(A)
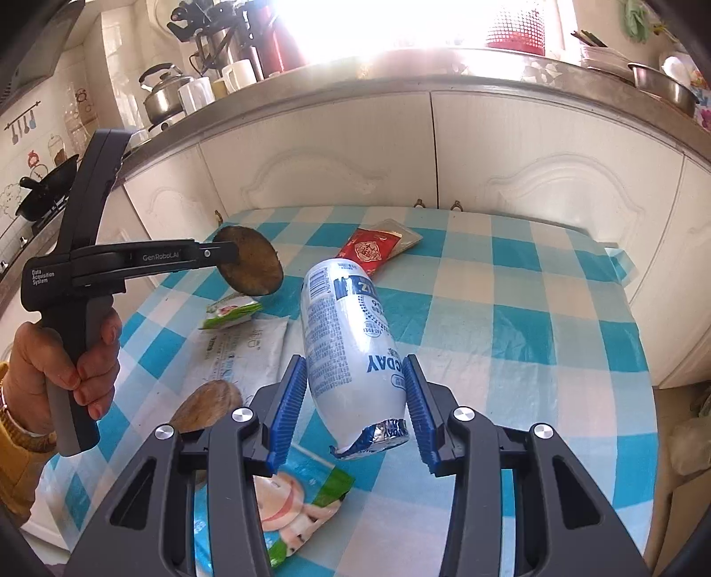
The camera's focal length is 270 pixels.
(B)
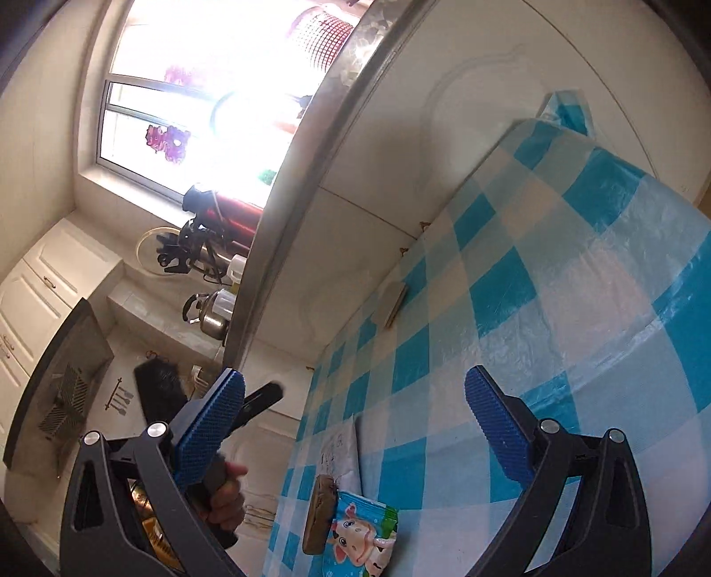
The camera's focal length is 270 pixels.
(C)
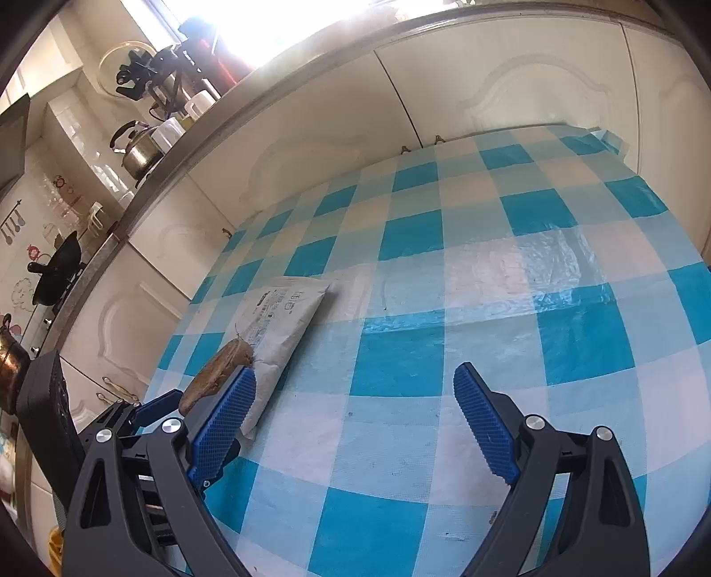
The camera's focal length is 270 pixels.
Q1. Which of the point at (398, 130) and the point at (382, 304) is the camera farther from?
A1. the point at (398, 130)

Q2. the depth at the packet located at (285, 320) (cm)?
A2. ~20.6 cm

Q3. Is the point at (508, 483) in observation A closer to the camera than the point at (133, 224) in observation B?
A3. yes

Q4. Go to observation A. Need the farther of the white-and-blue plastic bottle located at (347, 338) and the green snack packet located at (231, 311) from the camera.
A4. the green snack packet

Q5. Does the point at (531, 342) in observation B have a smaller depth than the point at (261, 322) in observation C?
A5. yes

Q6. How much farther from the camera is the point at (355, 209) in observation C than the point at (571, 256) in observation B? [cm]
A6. 18.0 cm

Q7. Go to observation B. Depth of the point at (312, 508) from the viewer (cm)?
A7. ~18.4 cm

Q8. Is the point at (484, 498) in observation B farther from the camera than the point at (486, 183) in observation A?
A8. no

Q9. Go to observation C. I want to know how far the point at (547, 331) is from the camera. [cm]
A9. ~12.2 cm

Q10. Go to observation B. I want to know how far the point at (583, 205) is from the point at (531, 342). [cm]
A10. ~9.7 cm

